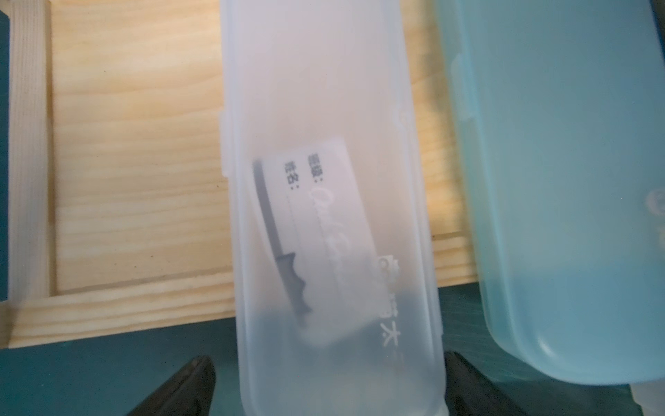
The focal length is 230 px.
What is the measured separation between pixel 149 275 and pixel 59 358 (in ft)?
0.247

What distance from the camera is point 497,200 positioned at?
0.292 ft

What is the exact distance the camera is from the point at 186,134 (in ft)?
0.382

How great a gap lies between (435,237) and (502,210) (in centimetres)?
2.6

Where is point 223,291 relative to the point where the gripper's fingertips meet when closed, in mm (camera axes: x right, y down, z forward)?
(-49, -19, 11)

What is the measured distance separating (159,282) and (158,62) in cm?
10.4

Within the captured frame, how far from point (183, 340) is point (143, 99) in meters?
0.119

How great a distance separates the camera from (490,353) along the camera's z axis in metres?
0.117

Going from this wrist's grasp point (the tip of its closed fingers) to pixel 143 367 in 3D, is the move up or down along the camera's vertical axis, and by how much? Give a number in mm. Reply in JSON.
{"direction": "down", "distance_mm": 23}

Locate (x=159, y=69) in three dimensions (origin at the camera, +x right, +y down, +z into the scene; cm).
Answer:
(-8.8, -7.2, 11.9)

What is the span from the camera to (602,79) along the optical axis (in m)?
0.088

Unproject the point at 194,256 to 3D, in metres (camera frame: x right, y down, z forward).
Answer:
(-0.064, 0.017, 0.111)

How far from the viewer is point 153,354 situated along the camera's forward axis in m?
0.123

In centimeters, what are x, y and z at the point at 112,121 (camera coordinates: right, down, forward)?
(-11.1, -4.6, 11.8)

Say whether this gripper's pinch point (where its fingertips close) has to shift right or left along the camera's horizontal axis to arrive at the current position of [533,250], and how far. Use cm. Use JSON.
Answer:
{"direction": "right", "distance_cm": 7.5}

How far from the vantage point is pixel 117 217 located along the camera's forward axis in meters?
0.114

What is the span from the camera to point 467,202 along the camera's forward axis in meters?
0.102

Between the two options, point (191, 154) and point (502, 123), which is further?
point (191, 154)

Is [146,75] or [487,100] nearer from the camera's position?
[487,100]

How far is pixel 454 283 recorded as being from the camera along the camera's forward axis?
0.100 meters

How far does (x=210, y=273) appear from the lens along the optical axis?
0.109 m

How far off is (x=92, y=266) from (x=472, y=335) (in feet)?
0.621

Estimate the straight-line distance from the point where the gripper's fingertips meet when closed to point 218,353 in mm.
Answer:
66

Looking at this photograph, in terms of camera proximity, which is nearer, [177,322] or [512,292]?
[512,292]

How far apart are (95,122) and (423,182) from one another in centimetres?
16.5
